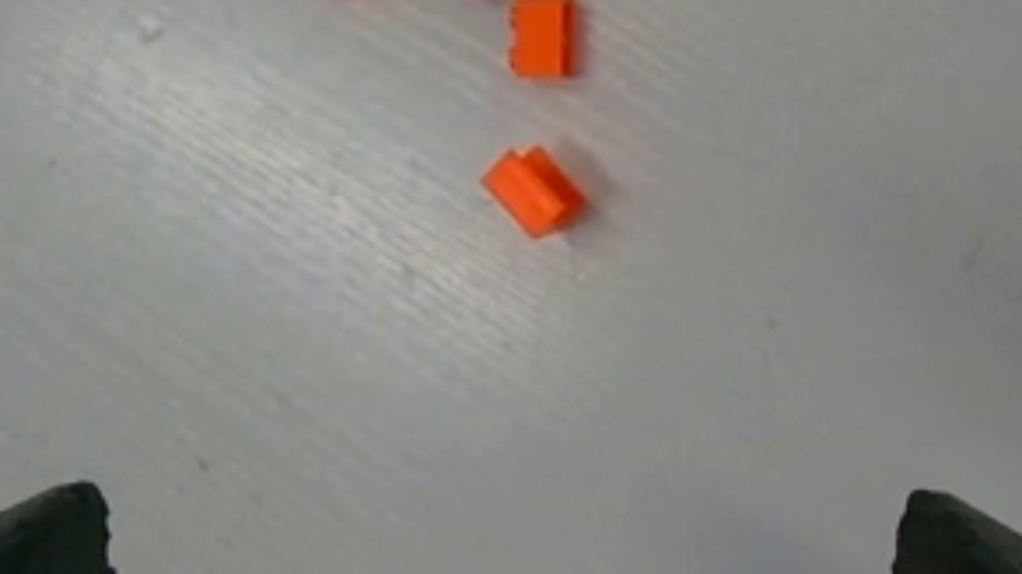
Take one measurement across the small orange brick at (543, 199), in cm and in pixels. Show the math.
Real size ~ 1.8 cm
Endpoints: (504, 156), (568, 226)
Apparent size = sqrt((568 - 504)**2 + (226 - 156)**2) = 95 px
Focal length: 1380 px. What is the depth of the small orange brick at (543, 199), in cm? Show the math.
Depth = focal length * real size / apparent size = 1380 * 1.8 / 95 = 26.1 cm
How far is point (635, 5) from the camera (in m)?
0.268
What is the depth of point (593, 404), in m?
0.286
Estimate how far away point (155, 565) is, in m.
0.329
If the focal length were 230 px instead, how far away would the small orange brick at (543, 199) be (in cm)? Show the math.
Depth = focal length * real size / apparent size = 230 * 1.8 / 95 = 4.4 cm
